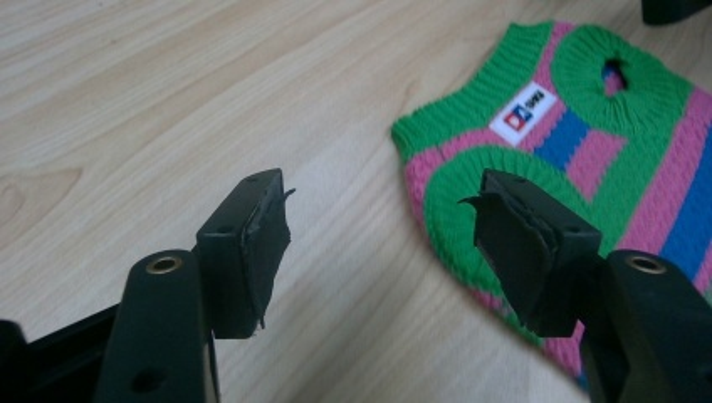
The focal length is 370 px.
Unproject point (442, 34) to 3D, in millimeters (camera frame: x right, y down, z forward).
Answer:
(47, -92, 199)

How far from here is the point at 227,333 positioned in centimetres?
7.7

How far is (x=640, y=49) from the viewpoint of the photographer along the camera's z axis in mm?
189

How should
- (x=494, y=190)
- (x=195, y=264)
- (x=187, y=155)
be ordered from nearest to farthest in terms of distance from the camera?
(x=195, y=264) < (x=494, y=190) < (x=187, y=155)

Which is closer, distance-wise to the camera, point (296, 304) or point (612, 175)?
point (296, 304)

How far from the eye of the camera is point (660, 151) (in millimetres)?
161

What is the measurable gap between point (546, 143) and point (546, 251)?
0.102m

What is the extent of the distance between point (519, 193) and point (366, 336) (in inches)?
2.67

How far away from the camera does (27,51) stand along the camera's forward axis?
166 mm

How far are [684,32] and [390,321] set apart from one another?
0.829ft

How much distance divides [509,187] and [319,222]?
72 millimetres

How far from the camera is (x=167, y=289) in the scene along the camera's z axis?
0.210 feet

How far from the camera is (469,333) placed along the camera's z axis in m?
0.124

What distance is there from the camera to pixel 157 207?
0.448ft

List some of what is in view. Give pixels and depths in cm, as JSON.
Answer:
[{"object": "white label", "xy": [524, 115], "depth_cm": 16.4}]

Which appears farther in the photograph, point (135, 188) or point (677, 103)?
point (677, 103)

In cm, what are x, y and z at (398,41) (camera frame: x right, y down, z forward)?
(2.3, -8.5, 19.3)

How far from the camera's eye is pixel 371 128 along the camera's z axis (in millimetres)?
163
